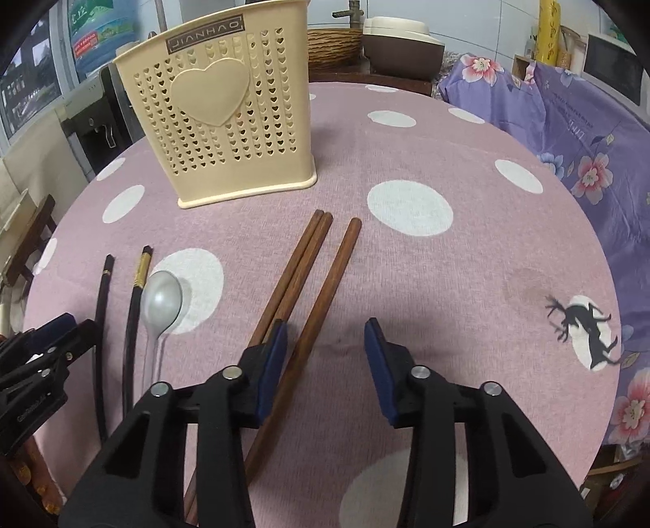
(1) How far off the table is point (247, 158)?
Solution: 36 mm
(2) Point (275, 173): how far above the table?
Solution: 17 mm
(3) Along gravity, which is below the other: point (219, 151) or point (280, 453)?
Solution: Point (280, 453)
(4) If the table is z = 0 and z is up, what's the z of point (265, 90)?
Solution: 90 mm
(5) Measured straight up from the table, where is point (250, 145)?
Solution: 47 mm
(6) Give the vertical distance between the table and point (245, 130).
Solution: 60 mm
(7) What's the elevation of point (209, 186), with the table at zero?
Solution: 16 mm
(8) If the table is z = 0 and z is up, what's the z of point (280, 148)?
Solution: 40 mm
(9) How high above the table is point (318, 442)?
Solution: 0 mm
